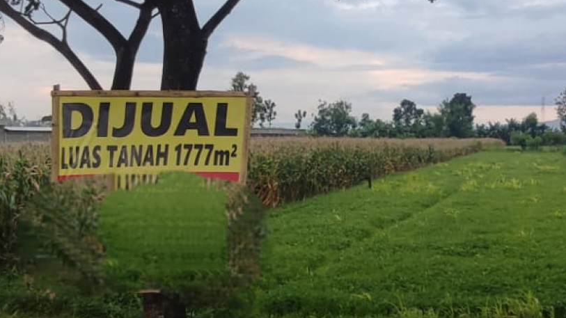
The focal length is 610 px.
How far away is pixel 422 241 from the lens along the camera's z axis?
8.72 m

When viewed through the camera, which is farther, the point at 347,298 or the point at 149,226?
the point at 347,298

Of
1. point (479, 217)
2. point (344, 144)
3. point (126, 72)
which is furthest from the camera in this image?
point (344, 144)

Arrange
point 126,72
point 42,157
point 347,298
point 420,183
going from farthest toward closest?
point 420,183 > point 42,157 > point 347,298 > point 126,72

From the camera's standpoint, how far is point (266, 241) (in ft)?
10.4

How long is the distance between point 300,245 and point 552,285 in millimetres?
3566

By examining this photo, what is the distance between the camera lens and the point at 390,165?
25454 millimetres

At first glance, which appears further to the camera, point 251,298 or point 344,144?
point 344,144

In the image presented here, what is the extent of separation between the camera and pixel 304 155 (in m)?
16.1

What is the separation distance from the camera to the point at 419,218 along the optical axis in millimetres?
10951

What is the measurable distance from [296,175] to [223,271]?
1188cm

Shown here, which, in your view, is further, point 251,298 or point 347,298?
point 347,298

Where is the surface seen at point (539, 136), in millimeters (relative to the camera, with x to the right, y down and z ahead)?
(30723, -2661, 70074)

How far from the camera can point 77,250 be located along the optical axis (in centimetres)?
297

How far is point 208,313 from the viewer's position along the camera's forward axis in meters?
5.79

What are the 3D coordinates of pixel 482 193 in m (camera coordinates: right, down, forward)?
(5.20, 0.89, 15.36)

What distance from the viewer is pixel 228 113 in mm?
3437

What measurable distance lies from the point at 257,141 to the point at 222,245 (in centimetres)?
1710

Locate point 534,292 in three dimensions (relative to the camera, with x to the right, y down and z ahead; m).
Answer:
(2.56, 1.36, 5.93)

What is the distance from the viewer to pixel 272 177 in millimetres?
13509

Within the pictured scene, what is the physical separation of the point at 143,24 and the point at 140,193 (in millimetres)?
2530

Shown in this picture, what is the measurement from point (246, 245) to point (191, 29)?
1.70 meters

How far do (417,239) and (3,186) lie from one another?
559 cm
